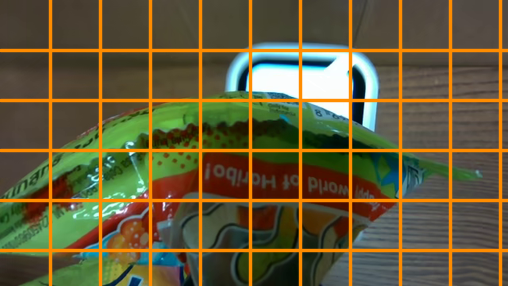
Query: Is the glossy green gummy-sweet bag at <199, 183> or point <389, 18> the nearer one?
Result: glossy green gummy-sweet bag at <199, 183>
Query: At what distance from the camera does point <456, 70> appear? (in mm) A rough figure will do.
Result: 224
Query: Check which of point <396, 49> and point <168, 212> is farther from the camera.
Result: point <396, 49>
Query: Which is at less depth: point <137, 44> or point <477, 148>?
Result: point <477, 148>
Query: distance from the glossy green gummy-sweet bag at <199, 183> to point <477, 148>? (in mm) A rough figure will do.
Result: 239
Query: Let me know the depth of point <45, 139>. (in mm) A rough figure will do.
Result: 267
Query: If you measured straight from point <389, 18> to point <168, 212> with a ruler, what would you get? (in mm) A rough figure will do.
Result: 223
